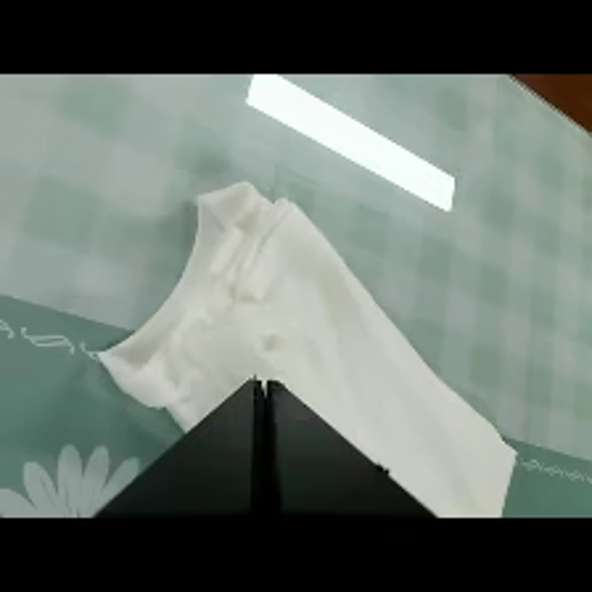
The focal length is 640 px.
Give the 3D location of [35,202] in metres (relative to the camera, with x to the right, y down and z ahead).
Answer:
(-0.142, -0.062, 0.375)

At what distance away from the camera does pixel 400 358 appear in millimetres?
516

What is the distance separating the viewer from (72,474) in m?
0.362

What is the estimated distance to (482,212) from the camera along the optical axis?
0.602 meters

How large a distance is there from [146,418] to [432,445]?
250 mm

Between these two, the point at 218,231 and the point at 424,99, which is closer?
the point at 218,231

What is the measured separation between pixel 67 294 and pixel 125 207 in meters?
0.069

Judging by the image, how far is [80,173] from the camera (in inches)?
15.45

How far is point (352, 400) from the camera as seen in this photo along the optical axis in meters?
0.483

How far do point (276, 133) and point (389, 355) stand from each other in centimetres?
19.6

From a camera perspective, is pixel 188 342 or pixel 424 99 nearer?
pixel 188 342

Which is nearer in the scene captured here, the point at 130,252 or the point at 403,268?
the point at 130,252

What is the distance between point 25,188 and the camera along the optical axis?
37.2cm

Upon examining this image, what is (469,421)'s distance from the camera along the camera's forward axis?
21.64 inches

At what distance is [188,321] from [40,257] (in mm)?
100

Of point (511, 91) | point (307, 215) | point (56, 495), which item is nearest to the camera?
point (56, 495)

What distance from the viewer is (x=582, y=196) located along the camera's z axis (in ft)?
2.309

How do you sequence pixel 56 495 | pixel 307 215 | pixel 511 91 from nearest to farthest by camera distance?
pixel 56 495
pixel 307 215
pixel 511 91

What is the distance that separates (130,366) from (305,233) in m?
0.170

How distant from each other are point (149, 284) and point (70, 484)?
0.130 m

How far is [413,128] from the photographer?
0.567 m

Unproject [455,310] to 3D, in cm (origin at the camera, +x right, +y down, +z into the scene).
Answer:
(15.9, 0.4, 56.1)

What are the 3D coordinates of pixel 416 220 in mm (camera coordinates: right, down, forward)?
(122, -74, 550)
